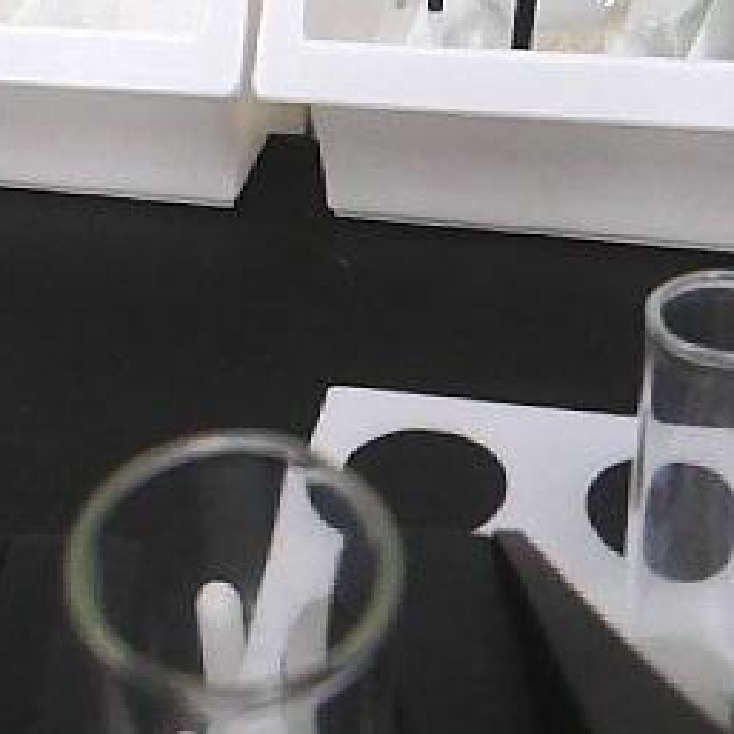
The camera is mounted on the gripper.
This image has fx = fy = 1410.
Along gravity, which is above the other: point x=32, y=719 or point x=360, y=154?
Of point x=32, y=719 and point x=360, y=154, point x=32, y=719 is higher.
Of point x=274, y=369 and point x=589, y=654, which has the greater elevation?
Of point x=274, y=369 and point x=589, y=654, point x=589, y=654 is higher.
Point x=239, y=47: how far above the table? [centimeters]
Measured up from the table, point x=239, y=47 is at 6.3 cm.
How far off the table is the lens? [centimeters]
The camera is 23.8 cm above the table.
